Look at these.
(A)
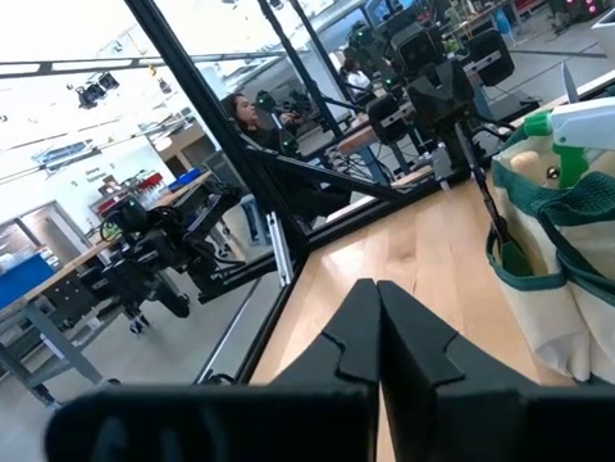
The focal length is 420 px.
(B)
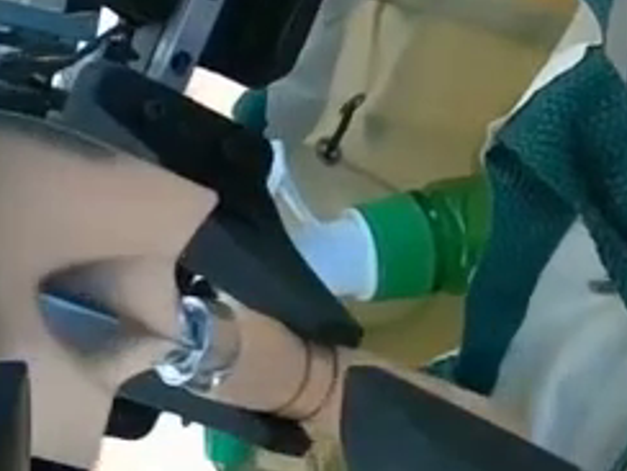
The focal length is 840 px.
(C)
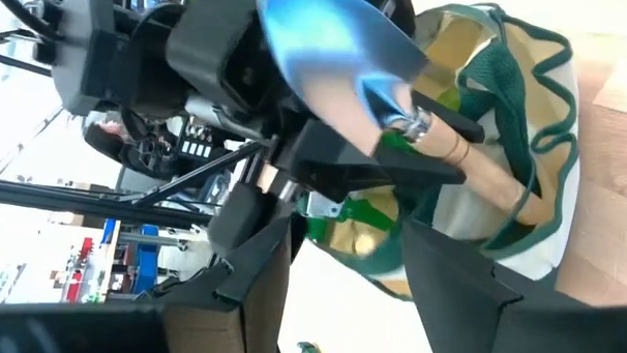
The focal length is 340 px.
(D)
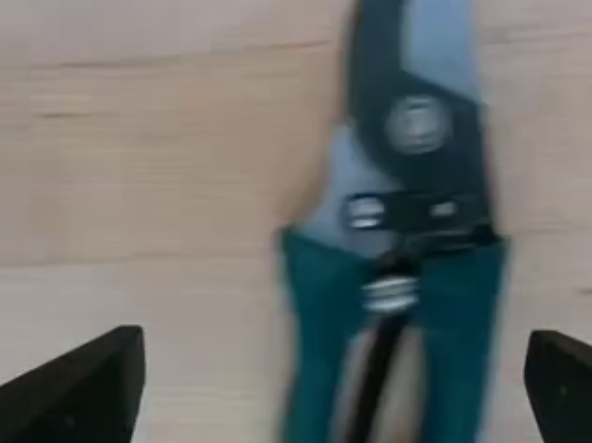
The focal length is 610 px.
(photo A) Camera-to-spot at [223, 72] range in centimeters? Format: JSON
{"answer_cm": 505}
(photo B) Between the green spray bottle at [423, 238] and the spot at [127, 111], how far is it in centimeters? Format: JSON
{"answer_cm": 10}
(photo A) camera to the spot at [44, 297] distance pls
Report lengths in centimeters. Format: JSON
{"answer_cm": 347}
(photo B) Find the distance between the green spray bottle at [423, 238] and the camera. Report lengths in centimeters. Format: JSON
{"answer_cm": 25}
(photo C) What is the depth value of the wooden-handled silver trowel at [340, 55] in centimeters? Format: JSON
{"answer_cm": 12}
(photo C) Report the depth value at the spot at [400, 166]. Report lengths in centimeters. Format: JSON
{"answer_cm": 15}
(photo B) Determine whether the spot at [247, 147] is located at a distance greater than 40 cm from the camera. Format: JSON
{"answer": false}
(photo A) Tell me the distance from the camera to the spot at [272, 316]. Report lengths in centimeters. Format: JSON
{"answer_cm": 66}
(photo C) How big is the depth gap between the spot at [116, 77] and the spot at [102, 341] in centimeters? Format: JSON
{"answer_cm": 14}
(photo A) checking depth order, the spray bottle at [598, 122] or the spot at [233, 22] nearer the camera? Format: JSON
{"answer": "spray bottle at [598, 122]"}
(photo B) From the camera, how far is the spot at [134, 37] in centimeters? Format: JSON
{"answer_cm": 20}
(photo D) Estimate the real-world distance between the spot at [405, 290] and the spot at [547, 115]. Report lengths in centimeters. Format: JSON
{"answer_cm": 5}
